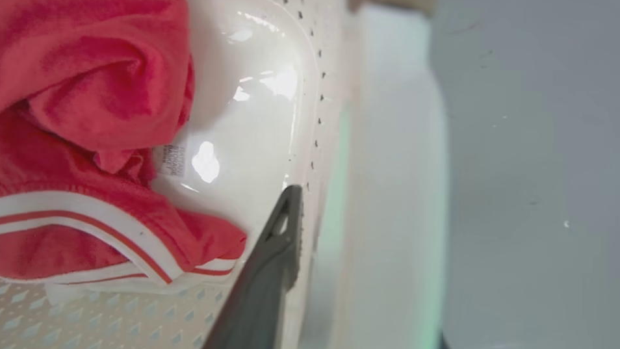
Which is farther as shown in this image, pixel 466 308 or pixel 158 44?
pixel 466 308

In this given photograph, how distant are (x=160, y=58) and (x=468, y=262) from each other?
0.688 feet

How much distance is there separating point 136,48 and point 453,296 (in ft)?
0.747

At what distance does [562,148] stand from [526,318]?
11.2cm

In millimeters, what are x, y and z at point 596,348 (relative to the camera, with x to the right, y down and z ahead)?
(190, 115, 202)

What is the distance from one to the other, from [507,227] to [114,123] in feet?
0.736

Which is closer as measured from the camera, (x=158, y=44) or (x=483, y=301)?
(x=158, y=44)

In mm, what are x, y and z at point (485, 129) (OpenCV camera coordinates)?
(102, -27, 187)

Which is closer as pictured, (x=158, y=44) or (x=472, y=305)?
(x=158, y=44)

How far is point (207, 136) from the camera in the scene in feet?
0.640

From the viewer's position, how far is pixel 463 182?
194 mm

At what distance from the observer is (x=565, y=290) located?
199 millimetres

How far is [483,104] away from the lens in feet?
0.603

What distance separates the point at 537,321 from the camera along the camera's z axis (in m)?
0.205

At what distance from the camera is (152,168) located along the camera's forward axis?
0.193m

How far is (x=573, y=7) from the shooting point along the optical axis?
0.547 feet

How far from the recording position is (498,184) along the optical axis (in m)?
0.192

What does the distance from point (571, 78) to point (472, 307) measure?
0.150 m

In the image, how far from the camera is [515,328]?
20.8 cm

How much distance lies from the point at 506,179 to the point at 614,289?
0.103 metres

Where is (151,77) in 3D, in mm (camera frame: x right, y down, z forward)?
(-73, -45, 150)
